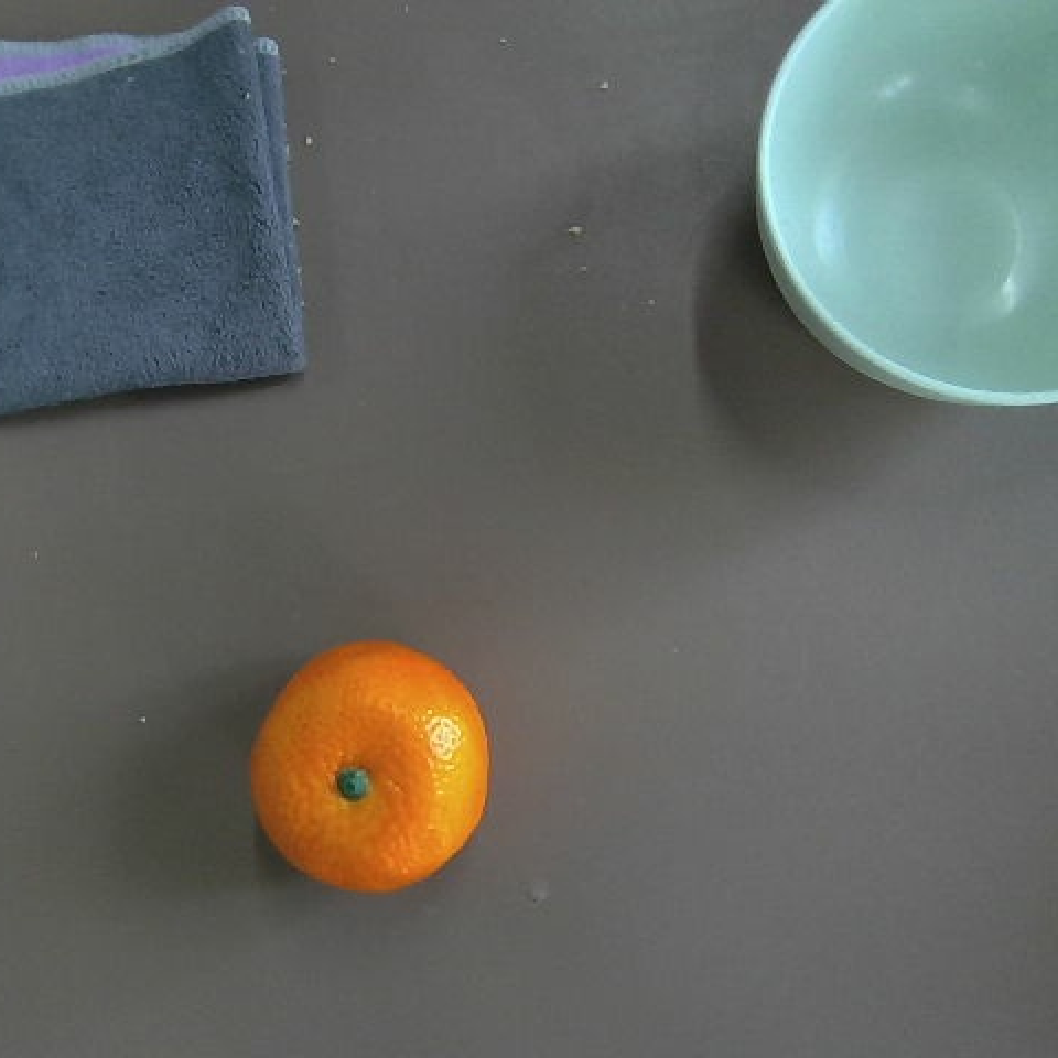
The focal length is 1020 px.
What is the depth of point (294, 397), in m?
0.349
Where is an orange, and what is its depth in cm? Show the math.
Pixel: (371, 759)
Edge pixels: (317, 879), (428, 658)
Apparent size = sqrt((428 - 317)^2 + (879 - 658)^2) = 247 px
True size ≈ 7.0 cm
Depth = focal length * true size / apparent size = 1020 * 7.0 / 247 = 28.9 cm
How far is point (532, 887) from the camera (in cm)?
32.9
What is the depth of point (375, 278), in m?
0.350
